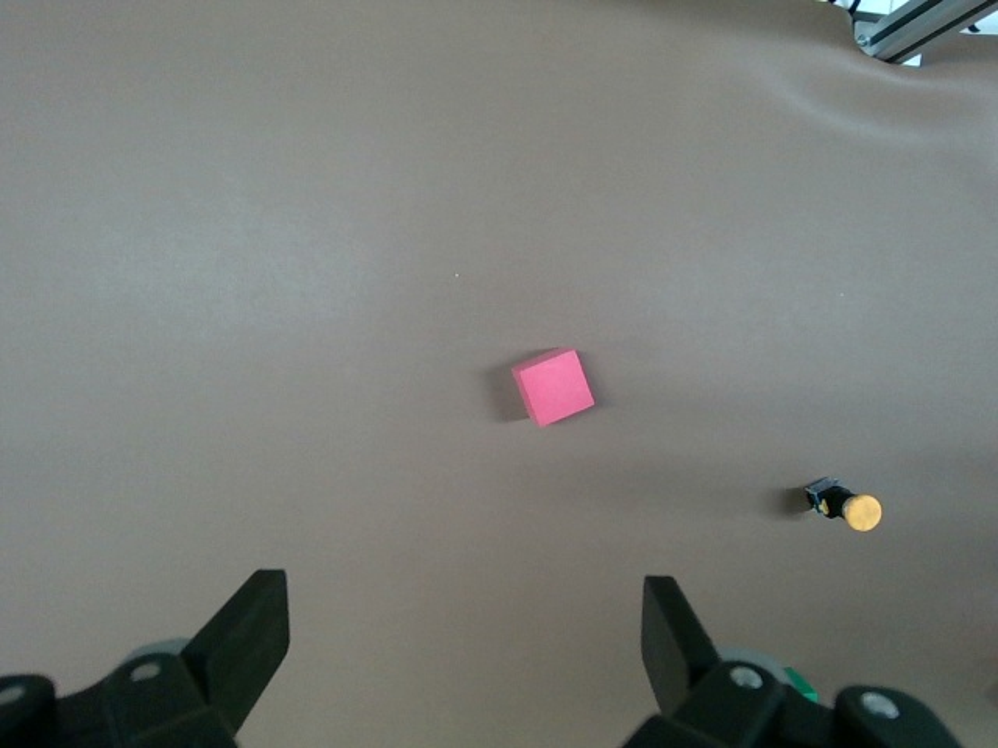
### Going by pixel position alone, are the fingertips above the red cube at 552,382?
Nope

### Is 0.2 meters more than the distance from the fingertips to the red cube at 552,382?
Nope

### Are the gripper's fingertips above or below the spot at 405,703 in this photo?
Above

